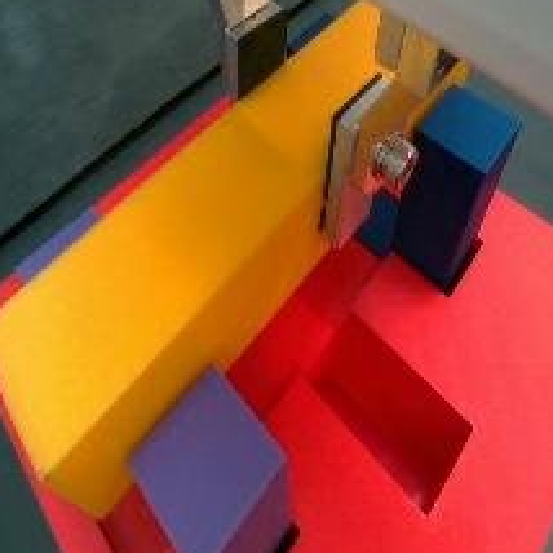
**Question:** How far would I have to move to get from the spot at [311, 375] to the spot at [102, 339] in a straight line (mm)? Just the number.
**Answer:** 117

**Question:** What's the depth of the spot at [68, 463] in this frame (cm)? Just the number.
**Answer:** 8.8

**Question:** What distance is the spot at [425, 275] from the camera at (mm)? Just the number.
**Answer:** 192

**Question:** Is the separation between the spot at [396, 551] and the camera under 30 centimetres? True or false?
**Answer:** True.

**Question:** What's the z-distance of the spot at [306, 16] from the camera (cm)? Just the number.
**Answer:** 41.0

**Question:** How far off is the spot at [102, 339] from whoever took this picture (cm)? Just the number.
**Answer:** 9.7

